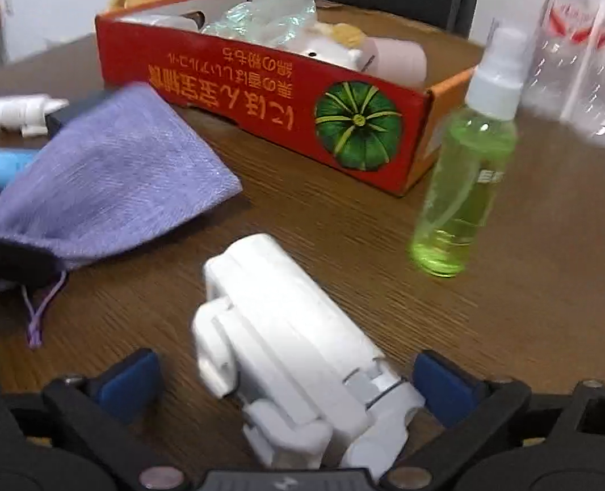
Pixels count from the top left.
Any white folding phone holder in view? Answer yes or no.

Yes.

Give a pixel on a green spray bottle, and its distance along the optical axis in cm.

(469, 186), 17.7cm

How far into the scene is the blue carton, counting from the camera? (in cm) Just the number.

Not visible.

